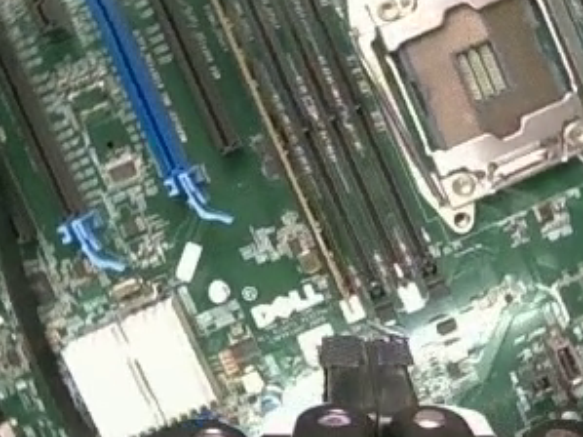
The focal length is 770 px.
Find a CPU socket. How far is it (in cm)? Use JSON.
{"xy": [472, 55], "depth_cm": 28.3}
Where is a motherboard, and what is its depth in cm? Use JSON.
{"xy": [334, 38], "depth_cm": 28.1}
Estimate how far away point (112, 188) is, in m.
0.283
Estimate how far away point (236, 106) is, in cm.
28.3
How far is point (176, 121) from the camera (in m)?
0.283
